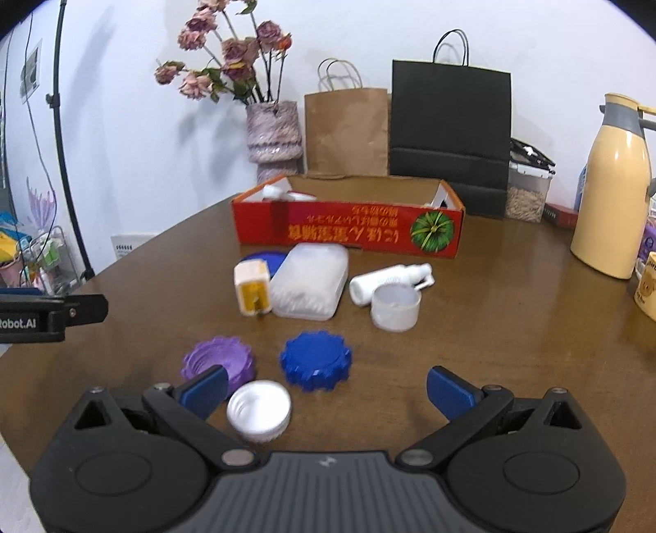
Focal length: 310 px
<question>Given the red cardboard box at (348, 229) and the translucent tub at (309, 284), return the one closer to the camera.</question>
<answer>translucent tub</answer>
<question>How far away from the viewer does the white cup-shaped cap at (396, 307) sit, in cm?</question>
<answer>26.4</answer>
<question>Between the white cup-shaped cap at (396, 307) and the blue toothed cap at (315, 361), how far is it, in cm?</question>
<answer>9.0</answer>
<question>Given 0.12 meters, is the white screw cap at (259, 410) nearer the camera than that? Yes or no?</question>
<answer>no</answer>
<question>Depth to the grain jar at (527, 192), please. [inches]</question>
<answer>21.3</answer>
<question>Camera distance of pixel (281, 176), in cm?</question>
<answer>59.8</answer>
